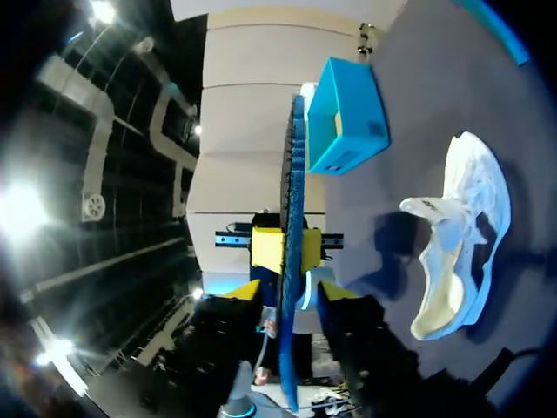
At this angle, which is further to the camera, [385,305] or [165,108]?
[165,108]

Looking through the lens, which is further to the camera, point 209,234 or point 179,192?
point 179,192

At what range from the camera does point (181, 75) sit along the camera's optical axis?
352.5 centimetres

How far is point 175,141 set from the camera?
468.1cm

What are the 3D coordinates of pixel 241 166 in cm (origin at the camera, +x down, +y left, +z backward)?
(-49.3, 50.9, -181.0)

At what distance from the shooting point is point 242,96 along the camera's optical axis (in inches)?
64.88

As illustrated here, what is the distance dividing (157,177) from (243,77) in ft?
14.419

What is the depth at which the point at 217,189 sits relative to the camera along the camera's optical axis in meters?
1.698

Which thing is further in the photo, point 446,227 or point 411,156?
point 411,156

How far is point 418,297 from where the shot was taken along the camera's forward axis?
11.37 inches

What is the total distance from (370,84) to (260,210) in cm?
142.7

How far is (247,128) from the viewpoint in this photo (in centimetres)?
180.3

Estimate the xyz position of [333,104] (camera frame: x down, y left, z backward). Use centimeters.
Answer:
(-45.3, -17.7, -64.1)

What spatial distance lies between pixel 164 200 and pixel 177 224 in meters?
1.045

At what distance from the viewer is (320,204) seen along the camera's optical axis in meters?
1.781

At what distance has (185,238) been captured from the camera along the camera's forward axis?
19.321 ft

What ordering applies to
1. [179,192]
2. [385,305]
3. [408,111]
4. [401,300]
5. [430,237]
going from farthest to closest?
[179,192], [385,305], [401,300], [408,111], [430,237]

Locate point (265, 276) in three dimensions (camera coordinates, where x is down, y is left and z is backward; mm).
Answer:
(72, 30, -202)

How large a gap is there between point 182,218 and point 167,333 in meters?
4.255

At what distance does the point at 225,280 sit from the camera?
6.427 ft

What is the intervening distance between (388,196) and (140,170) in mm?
5424

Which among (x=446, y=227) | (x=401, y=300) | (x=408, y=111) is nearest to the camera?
(x=446, y=227)

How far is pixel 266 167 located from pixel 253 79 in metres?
1.034
